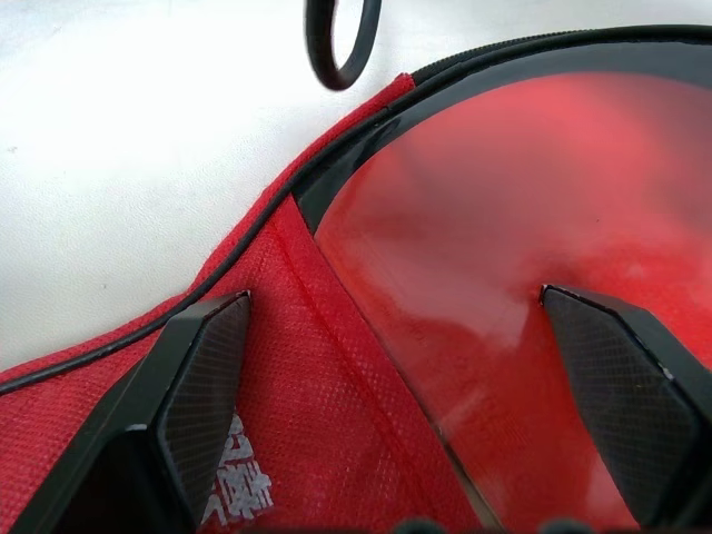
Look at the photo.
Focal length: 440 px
the table tennis paddle at x=524, y=256 depth:
105 mm
more distant: the spot at x=247, y=76 or the spot at x=412, y=369:
the spot at x=247, y=76
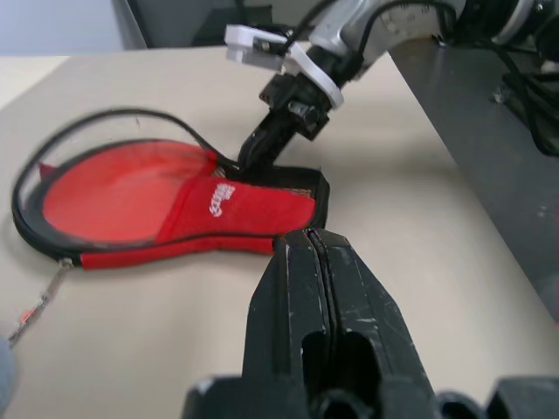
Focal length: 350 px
the spot at x=30, y=97 depth:
505 mm
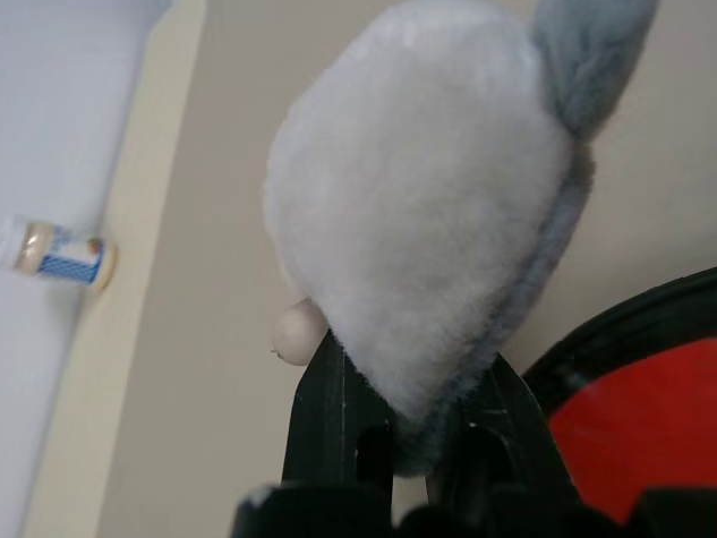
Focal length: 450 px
the grey-and-white plush toy at x=432, y=213 depth:
58 mm
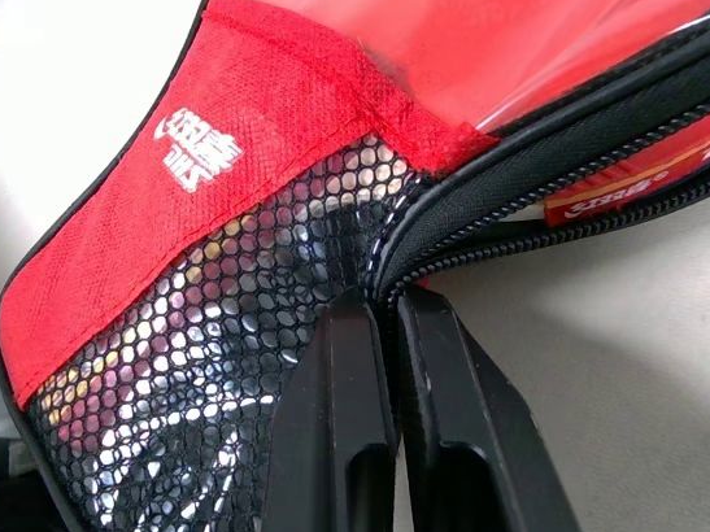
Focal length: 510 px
the table tennis paddle at x=628, y=193 depth:
87 mm
